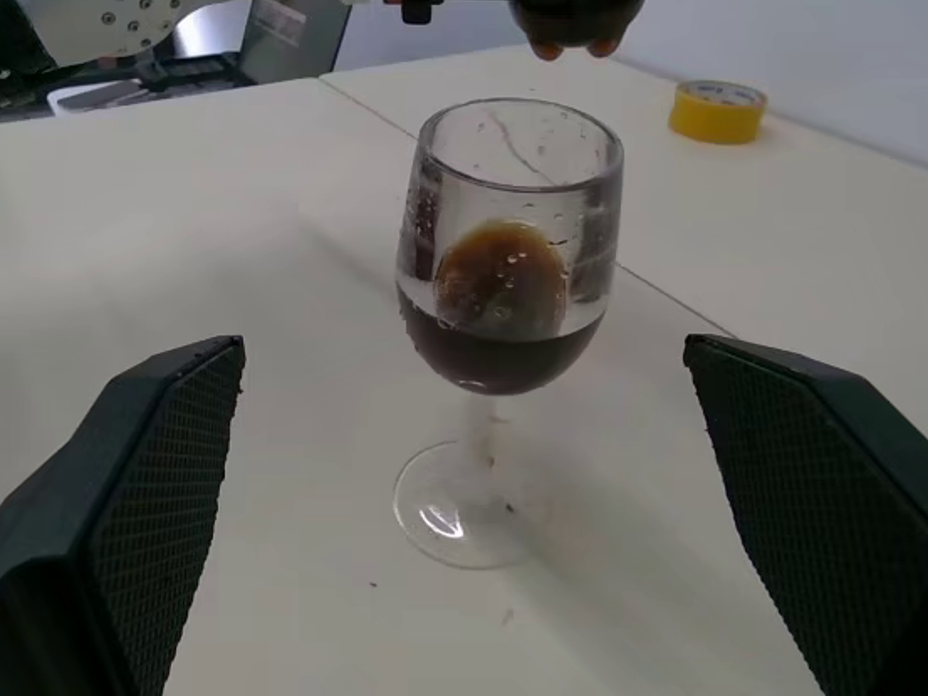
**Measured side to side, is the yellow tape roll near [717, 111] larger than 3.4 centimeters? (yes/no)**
Yes.

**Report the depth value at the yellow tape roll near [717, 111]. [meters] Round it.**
0.62

